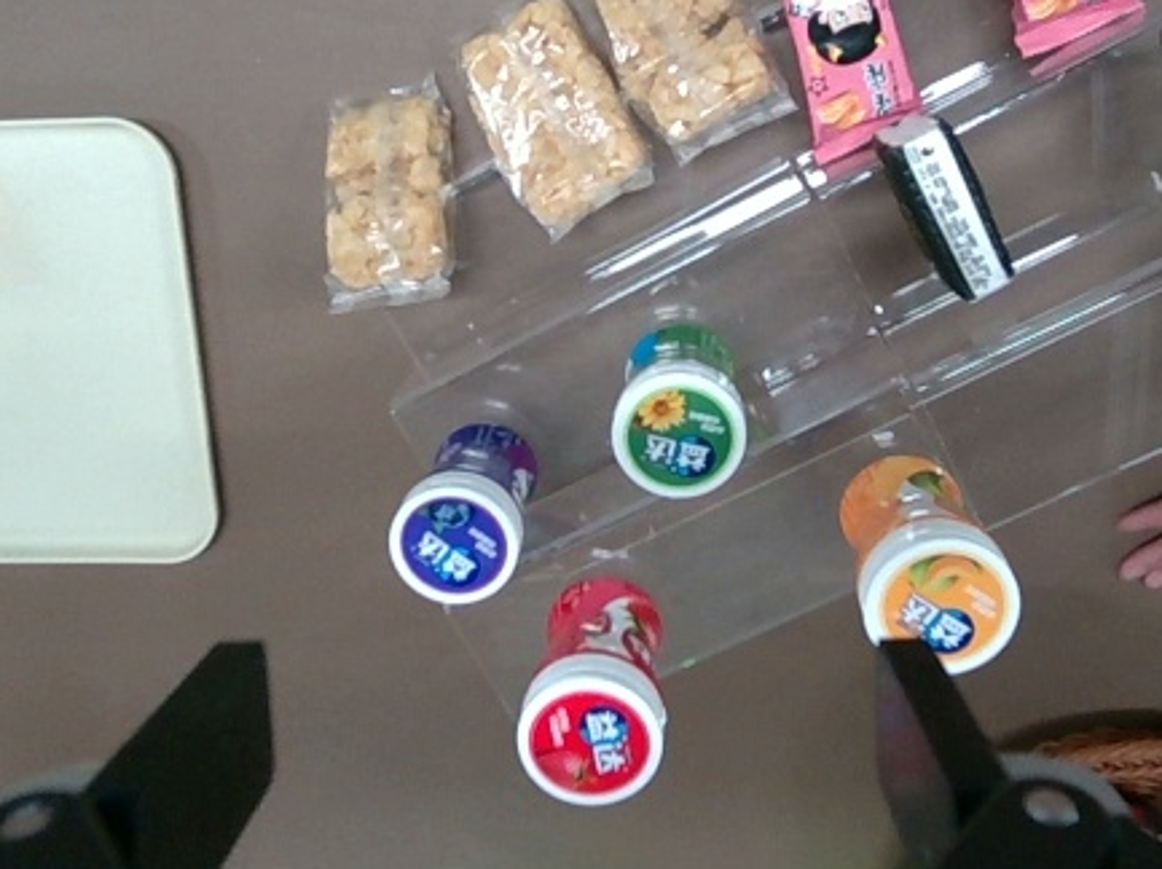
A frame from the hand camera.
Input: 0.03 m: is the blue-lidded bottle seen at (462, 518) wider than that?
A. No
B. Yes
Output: B. Yes
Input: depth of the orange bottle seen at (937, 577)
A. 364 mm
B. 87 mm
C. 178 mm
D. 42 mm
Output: A. 364 mm
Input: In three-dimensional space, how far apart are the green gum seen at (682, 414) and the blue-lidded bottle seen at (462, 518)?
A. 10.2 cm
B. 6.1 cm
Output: A. 10.2 cm
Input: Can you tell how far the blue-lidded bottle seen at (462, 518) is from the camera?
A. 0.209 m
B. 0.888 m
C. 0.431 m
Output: C. 0.431 m
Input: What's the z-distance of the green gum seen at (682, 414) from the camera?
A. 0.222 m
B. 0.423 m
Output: B. 0.423 m
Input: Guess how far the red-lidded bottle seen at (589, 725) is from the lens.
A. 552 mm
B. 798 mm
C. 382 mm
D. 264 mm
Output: C. 382 mm
